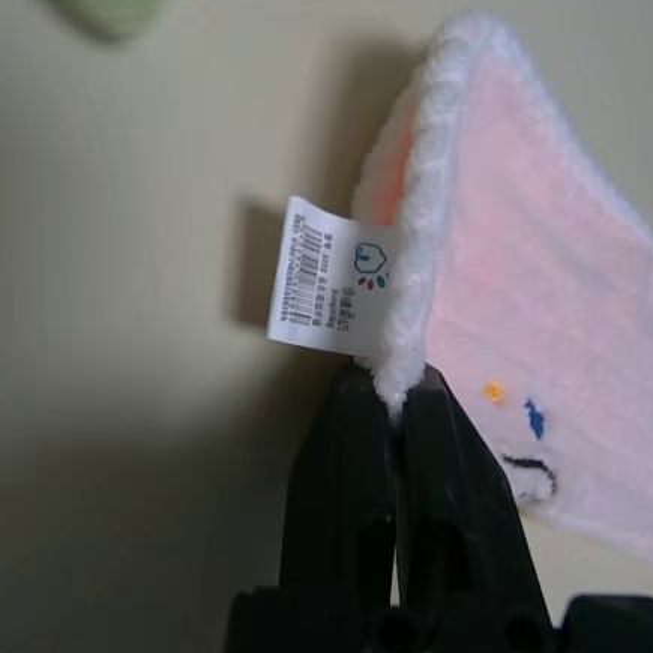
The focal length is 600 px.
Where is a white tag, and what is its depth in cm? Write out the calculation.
Location: (334, 273)
Edge pixels: (320, 348), (343, 218)
Span in the image = √((343 − 320)² + (348 − 218)²) = 132 px
Physical span ≈ 2.7 cm
Depth = focal length × physical span ÷ span in the image = 600 × 2.7 ÷ 132 = 12.3 cm
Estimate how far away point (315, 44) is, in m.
0.142
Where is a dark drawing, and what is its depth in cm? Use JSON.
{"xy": [526, 469], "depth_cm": 16.8}
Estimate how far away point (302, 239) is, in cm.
12.2
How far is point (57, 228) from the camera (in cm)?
9.7
